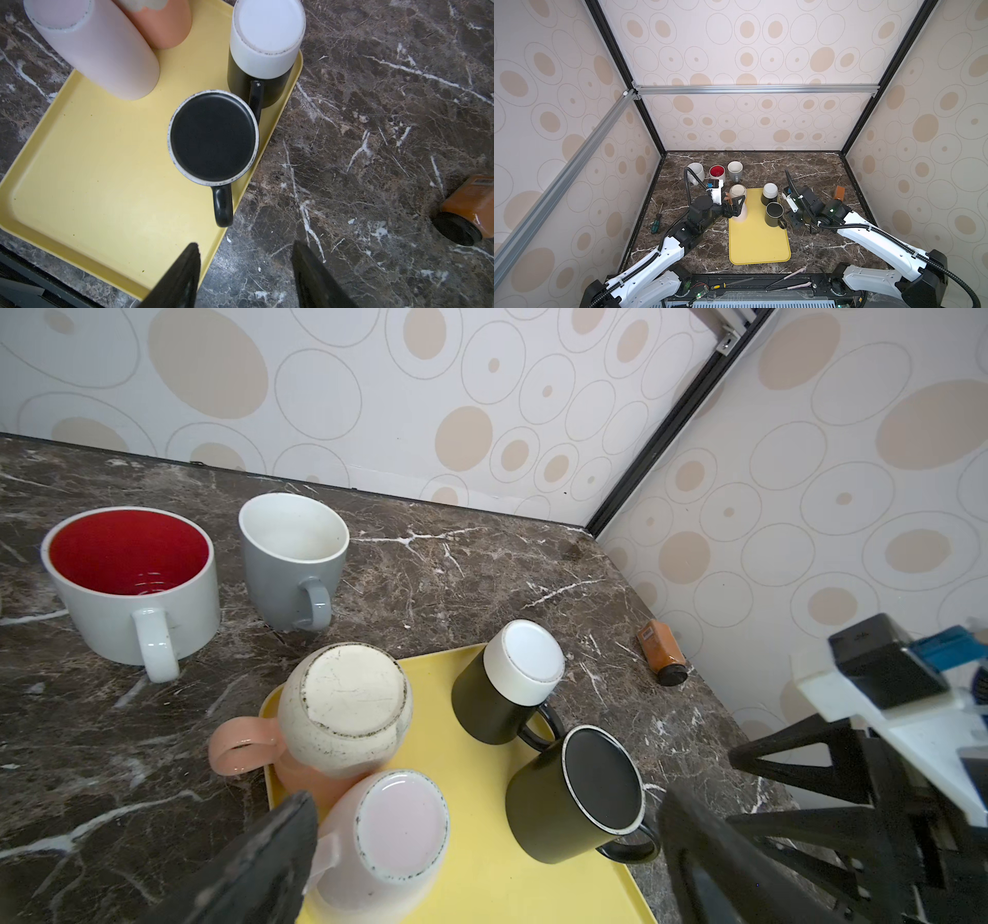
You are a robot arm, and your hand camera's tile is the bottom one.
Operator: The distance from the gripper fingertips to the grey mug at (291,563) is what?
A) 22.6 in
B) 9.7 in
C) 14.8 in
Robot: B
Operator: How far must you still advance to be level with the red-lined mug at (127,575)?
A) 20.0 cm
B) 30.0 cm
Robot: A
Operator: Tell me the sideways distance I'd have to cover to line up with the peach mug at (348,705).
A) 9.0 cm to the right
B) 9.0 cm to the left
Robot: B
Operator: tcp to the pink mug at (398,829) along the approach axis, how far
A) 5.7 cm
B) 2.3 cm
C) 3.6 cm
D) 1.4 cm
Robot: A
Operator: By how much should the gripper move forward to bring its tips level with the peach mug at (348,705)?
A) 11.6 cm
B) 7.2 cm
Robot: A
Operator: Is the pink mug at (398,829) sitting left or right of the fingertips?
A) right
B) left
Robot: B
